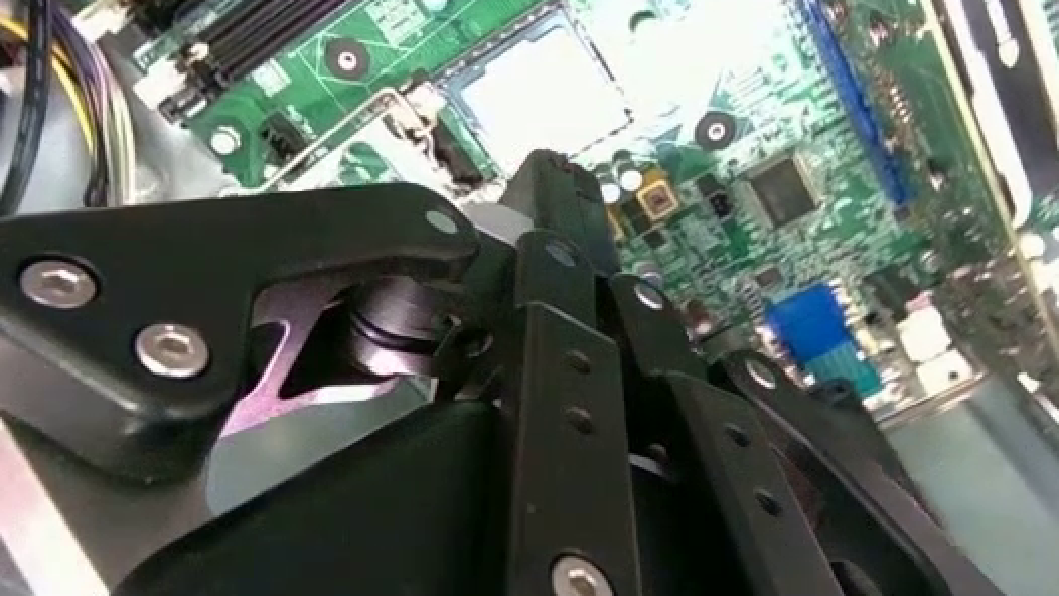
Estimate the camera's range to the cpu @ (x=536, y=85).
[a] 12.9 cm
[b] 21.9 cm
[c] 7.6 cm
b
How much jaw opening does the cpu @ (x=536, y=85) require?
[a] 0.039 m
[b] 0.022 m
a
